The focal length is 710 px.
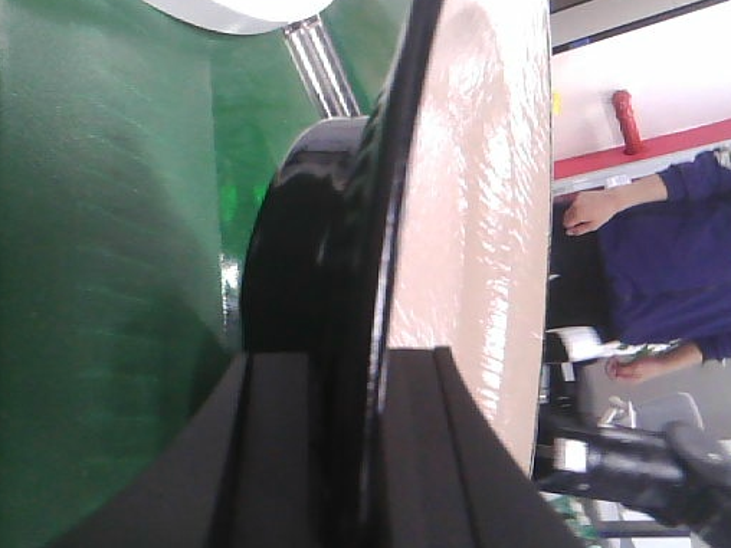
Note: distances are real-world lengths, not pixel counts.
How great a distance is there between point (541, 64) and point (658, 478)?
374mm

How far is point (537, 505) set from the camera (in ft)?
0.275

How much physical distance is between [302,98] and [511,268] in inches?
14.56

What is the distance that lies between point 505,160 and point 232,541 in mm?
181

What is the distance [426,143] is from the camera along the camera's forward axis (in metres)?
0.192

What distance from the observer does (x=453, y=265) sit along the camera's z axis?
0.225 m

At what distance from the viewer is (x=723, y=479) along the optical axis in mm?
520

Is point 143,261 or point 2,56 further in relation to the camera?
point 143,261

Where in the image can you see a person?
[700,256]

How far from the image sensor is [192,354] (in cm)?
39.4

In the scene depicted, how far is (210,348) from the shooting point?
1.347ft

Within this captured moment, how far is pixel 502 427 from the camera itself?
0.262 meters

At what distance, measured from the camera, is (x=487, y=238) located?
9.42 inches

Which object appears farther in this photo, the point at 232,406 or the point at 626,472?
the point at 626,472

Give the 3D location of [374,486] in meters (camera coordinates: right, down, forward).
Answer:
(0.001, 0.026, 0.089)

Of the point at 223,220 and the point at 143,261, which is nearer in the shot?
the point at 143,261

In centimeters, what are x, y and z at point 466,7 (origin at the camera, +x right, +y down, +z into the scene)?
(2.5, -6.6, 17.3)

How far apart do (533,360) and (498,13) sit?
140mm
